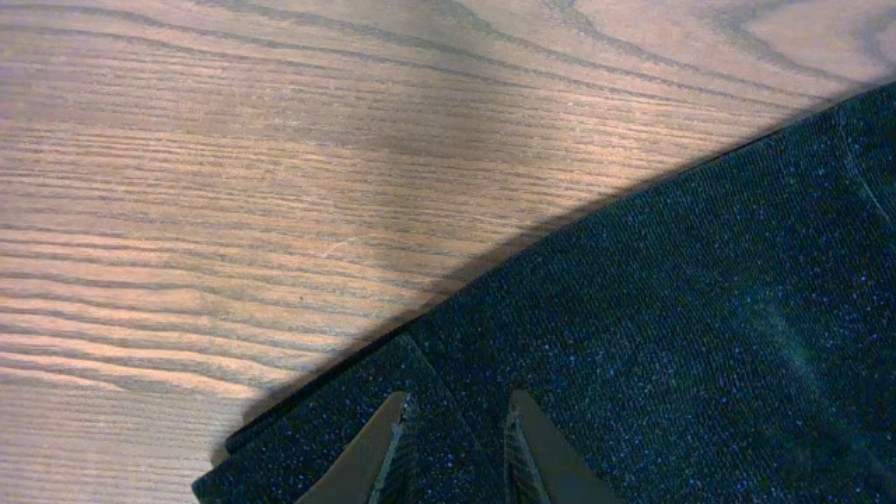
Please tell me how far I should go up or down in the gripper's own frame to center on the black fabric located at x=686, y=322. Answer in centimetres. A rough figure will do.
down: 8 centimetres
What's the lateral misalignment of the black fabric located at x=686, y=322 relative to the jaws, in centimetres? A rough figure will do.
right: 13 centimetres
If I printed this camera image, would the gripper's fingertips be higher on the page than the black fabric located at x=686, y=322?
no
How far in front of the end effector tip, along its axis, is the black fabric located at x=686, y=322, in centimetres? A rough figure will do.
14 centimetres
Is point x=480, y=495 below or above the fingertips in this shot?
below
